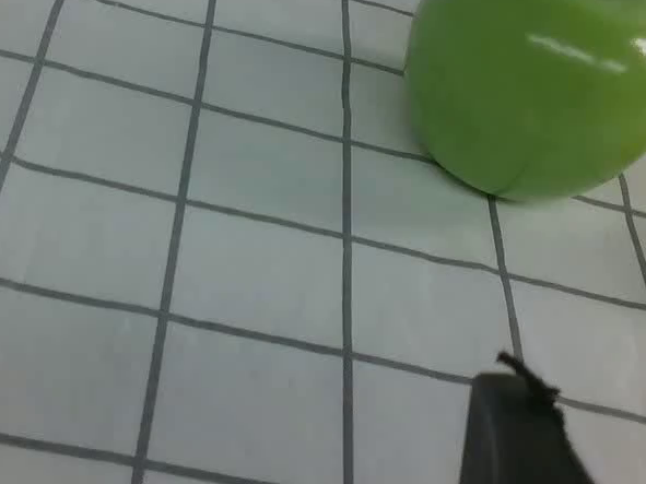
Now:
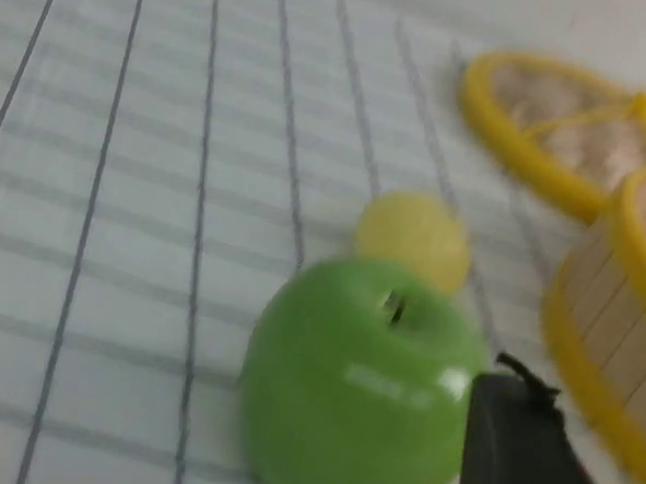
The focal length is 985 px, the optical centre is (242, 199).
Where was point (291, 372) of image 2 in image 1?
[467, 36]
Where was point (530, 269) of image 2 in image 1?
out of view
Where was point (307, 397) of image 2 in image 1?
[486, 62]
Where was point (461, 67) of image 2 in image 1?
out of view
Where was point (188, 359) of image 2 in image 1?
[345, 50]
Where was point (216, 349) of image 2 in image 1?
[374, 40]
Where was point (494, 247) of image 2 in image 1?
out of view
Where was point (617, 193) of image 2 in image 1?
out of view
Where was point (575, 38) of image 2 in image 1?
out of view
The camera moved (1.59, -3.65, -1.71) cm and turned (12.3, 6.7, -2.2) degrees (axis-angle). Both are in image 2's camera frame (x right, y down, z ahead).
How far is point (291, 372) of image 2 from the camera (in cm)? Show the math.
Same point in image 1: (467, 36)
Lens distortion: small
Without the rotation = (467, 36) rotated by (-12.3, -6.7, 2.2) degrees = (348, 257)
Disparity in y = 257 - 372 = -115 px
Pixels from centre = 257 - 199 = 58 px
Depth = (focal length * move down - pixels from centre * move ahead) / disparity = (985 * (-3.65) - 58 * (-1.71)) / (-115) = (-3595.25 - (-99.18)) / (-115) = -3496.07 / (-115) = 30.4 cm
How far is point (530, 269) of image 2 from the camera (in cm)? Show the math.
Same point in image 1: out of view, so can't triangulate
Depth ~ 52.9 cm
